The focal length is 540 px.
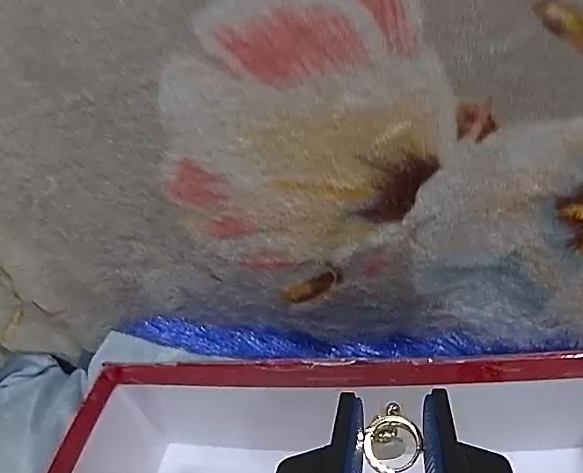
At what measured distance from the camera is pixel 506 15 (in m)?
0.197

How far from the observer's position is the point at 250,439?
34.8 cm

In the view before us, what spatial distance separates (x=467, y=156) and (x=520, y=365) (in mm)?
106

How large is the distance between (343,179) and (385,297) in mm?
97

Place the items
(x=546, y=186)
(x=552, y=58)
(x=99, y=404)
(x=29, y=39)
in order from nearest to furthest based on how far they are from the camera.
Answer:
(x=552, y=58)
(x=546, y=186)
(x=29, y=39)
(x=99, y=404)

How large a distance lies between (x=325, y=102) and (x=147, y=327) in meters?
0.259

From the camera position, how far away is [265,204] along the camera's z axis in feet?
1.009

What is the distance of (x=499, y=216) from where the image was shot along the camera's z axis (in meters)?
0.272

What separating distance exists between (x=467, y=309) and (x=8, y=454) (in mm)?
409

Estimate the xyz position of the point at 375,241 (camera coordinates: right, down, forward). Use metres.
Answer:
(0.048, 0.003, 0.307)

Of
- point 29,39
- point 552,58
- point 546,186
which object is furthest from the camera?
point 29,39

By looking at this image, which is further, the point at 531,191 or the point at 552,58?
the point at 531,191

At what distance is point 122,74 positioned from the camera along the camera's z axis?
270 mm

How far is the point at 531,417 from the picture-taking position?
264mm

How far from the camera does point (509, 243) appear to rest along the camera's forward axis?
0.925 ft

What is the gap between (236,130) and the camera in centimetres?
27.7

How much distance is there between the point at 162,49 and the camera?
25.3cm

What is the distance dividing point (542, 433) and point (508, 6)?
22.8 centimetres

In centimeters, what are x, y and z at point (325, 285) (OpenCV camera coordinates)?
(2.2, 3.1, 34.6)

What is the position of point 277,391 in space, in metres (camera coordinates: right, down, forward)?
(-0.010, 0.088, 0.305)

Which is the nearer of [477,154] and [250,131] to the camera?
[477,154]

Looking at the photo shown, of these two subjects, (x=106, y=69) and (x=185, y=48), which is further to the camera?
(x=106, y=69)

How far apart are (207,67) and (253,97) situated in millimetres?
27
